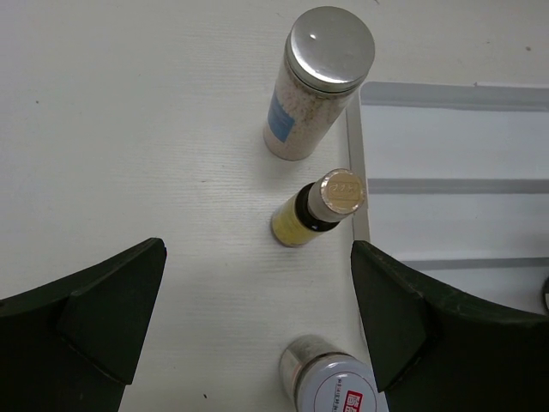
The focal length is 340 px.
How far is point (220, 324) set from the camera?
31.4 cm

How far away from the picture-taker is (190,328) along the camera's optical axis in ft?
1.019

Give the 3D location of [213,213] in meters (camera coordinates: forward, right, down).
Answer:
(0.332, -0.054, 0.004)

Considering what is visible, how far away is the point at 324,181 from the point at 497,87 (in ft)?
0.979

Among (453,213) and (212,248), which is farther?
(453,213)

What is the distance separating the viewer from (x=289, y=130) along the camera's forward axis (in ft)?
0.939

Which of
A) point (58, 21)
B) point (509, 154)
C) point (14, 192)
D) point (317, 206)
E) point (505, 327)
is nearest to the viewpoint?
point (505, 327)

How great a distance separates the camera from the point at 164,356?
303 mm

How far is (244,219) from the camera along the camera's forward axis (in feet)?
1.100

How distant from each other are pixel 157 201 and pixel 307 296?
0.568ft

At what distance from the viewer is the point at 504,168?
1.239 ft

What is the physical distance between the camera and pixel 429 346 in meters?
0.078

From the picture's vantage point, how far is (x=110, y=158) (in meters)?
0.329

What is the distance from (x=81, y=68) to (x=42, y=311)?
0.348 meters

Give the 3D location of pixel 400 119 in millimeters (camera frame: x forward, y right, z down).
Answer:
(373, 147, -100)

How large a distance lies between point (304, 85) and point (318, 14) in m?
0.045

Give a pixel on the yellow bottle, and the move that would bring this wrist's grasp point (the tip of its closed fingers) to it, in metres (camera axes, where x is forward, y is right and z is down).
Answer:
[311, 212], offset (0.068, 0.033, -0.015)

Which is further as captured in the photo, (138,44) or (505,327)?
(138,44)
